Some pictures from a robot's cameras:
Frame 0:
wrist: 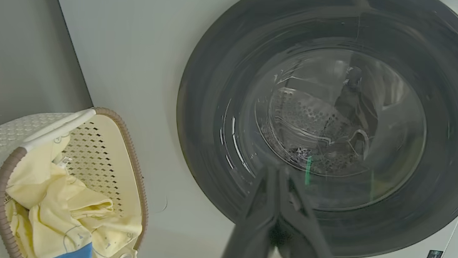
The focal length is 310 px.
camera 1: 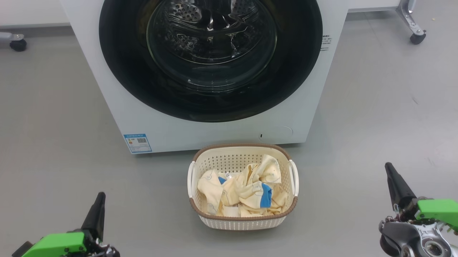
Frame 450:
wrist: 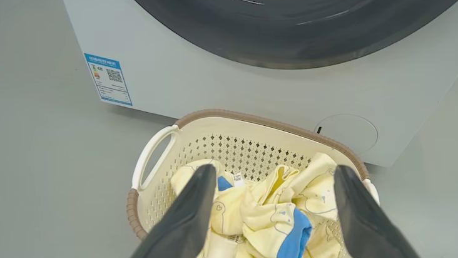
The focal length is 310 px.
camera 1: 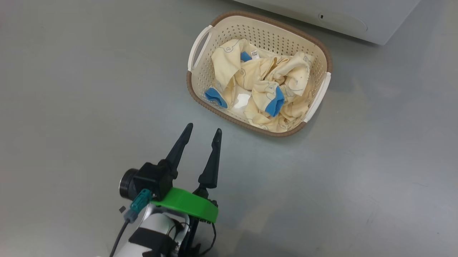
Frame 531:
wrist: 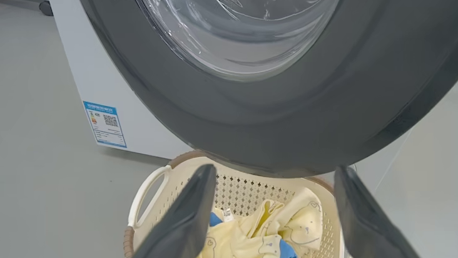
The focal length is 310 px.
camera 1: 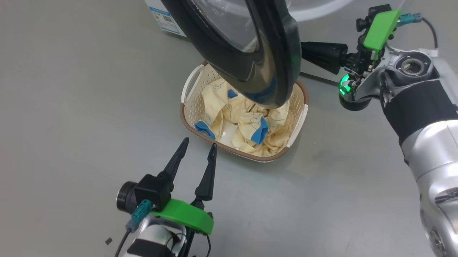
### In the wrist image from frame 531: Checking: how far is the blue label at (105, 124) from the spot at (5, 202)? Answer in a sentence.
Measured in 3D, the distance from the blue label at (105, 124) to the spot at (5, 202) is 22.0 cm.

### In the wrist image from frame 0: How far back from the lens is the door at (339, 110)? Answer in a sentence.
From where the picture was taken, the door at (339, 110) is about 49.1 cm away.

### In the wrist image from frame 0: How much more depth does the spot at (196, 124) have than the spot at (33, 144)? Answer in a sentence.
With the spot at (33, 144) set to zero depth, the spot at (196, 124) sits at 13.6 cm.

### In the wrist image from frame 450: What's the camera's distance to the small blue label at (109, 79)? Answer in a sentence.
From where the picture was taken, the small blue label at (109, 79) is about 58.3 cm away.

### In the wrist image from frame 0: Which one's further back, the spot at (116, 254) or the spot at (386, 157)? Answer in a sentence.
Seen from the camera, of the spot at (116, 254) and the spot at (386, 157) the further one is the spot at (116, 254).

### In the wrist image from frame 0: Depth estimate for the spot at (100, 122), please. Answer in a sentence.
The spot at (100, 122) is at a depth of 51.0 cm.

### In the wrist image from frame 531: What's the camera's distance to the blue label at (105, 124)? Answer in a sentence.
The depth of the blue label at (105, 124) is 62.7 cm.

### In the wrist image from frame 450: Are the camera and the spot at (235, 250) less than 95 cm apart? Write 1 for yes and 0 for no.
1

